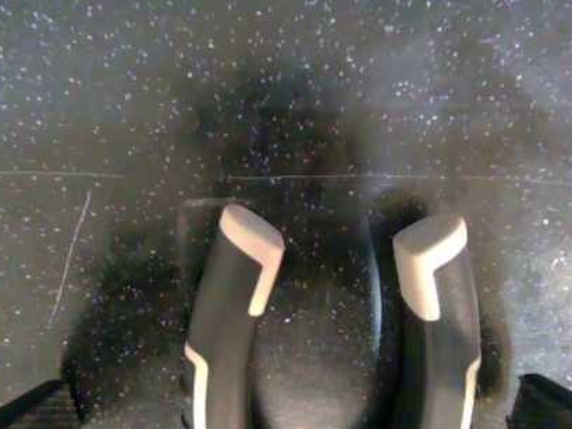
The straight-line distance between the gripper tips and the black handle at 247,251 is 0.04 m.
